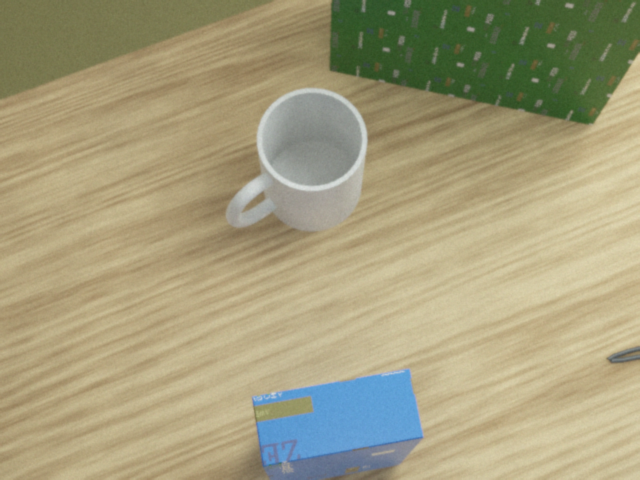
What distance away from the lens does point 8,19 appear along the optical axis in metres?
1.63

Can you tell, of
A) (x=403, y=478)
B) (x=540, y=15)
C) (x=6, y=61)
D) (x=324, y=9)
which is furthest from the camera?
(x=6, y=61)

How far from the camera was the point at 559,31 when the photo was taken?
698mm

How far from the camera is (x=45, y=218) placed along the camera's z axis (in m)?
0.80

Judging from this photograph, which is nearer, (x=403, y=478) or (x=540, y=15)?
(x=540, y=15)

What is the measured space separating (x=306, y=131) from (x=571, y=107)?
0.20m

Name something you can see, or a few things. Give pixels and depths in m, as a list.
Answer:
- mug [306, 156]: 0.808 m

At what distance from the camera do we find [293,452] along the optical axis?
0.58m

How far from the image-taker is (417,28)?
0.74 m

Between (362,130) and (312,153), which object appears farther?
(312,153)

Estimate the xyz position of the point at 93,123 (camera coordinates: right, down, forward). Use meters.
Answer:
(-0.172, -0.088, 0.819)

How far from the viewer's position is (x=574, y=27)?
27.12 inches

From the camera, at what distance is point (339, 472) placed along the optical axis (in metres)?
0.71

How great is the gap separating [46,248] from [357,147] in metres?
0.24

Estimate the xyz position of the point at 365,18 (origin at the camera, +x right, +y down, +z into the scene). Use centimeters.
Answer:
(3.1, -15.2, 73.9)

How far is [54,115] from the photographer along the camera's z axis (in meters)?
0.82

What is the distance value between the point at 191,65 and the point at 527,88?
0.26 meters

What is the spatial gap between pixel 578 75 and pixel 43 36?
107.1 centimetres
